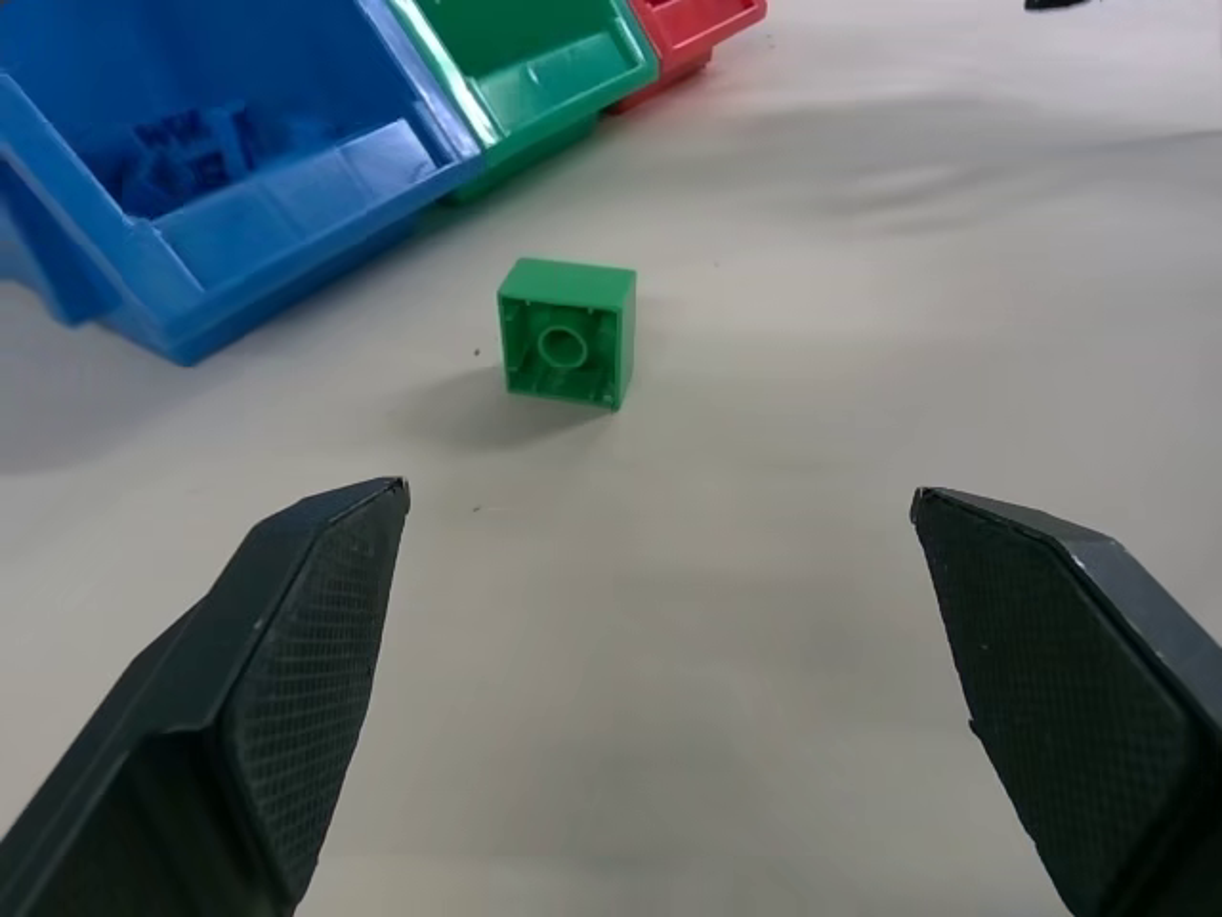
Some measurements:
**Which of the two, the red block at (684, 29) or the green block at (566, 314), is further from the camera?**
The red block.

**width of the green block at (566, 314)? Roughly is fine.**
3cm.

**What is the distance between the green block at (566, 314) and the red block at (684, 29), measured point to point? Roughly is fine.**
24cm.

